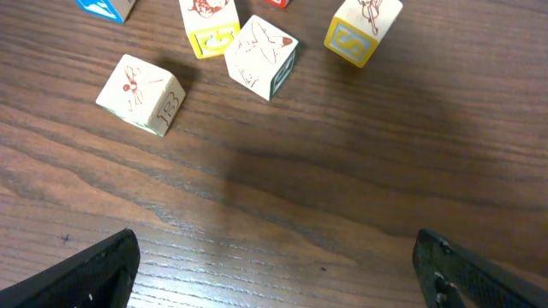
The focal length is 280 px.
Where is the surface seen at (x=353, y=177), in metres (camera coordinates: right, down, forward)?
(0.049, 0.015, 0.167)

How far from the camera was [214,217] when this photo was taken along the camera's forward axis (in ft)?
0.523

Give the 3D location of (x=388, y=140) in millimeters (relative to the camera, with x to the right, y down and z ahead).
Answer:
(73, -7, 173)

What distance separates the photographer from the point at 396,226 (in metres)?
0.162

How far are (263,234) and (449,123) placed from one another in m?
0.136

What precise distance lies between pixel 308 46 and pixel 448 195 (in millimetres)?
128

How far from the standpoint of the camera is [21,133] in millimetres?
166

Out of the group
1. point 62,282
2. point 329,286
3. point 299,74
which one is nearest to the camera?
point 62,282

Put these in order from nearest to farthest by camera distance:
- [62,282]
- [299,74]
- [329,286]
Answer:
[62,282] < [329,286] < [299,74]

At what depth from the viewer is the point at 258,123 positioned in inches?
6.78

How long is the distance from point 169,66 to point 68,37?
0.071m

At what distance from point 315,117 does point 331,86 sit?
2.4cm

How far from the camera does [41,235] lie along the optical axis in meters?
0.154

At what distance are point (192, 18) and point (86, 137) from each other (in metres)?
0.095

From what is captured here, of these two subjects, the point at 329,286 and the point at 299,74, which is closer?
the point at 329,286

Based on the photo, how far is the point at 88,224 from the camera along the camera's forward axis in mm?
156

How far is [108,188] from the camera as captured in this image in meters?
0.161

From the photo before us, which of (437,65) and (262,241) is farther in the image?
(437,65)

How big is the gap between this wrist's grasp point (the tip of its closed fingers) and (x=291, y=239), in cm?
6.6

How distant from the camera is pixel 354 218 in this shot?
0.531ft

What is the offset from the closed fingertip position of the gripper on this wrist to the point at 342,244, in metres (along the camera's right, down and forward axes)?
(0.041, 0.018, 0.064)

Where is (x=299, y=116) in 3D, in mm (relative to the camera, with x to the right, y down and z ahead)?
(17, -22, 174)

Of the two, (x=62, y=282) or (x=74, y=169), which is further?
(x=74, y=169)

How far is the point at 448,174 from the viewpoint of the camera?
16.9 centimetres

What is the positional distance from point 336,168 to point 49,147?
0.173 metres

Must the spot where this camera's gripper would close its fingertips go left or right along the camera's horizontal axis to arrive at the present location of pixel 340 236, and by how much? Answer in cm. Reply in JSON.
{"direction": "right", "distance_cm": 4.0}

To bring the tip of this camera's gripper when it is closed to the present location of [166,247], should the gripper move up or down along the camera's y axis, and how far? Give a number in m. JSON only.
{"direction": "down", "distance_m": 0.018}
